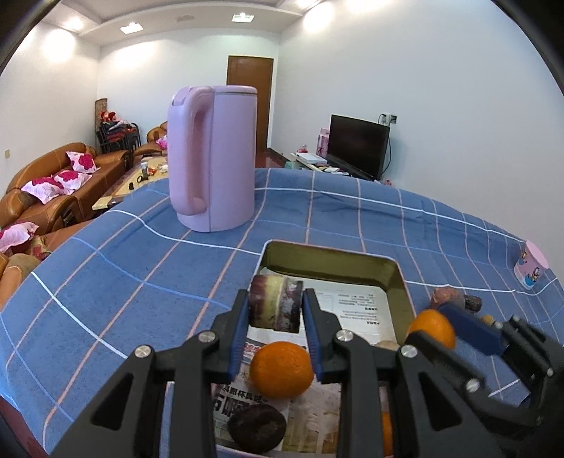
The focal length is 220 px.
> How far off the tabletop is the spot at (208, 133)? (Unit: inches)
5.7 inches
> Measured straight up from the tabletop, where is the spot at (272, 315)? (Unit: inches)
3.2 inches
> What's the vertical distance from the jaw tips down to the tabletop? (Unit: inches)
2.8 inches
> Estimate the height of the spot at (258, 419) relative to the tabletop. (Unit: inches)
1.0 inches
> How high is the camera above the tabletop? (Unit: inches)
6.8 inches
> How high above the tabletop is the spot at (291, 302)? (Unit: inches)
3.4 inches
